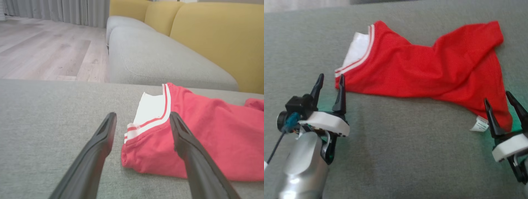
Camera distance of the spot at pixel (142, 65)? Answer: 51.8 centimeters
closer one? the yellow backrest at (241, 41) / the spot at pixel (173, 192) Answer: The spot at pixel (173, 192)
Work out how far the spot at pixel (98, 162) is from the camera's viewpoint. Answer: 7.0 centimeters
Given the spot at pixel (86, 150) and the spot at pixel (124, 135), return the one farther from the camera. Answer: The spot at pixel (124, 135)
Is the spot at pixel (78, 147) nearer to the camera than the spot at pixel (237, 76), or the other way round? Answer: The spot at pixel (78, 147)
